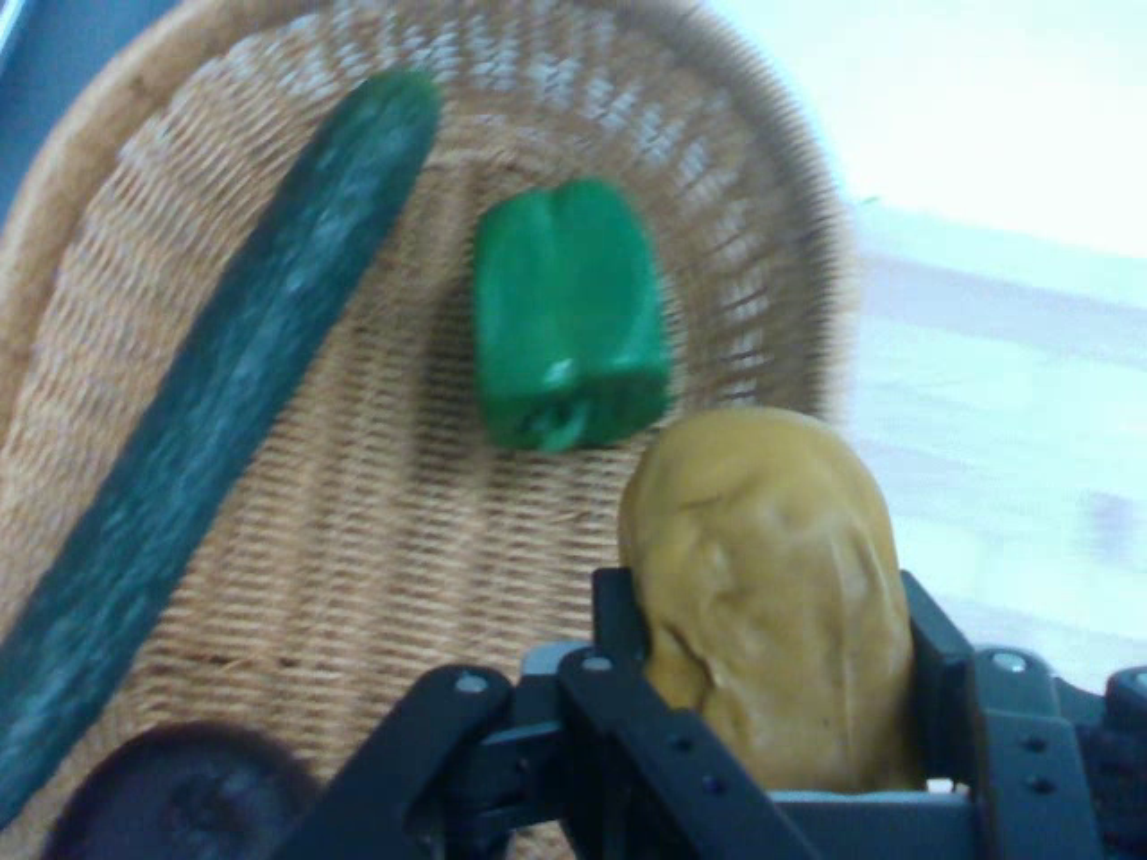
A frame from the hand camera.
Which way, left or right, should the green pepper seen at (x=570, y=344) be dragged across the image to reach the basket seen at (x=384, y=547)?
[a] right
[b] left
b
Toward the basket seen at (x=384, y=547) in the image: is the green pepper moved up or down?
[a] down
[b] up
a
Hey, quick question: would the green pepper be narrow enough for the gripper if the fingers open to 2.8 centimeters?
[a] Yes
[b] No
b
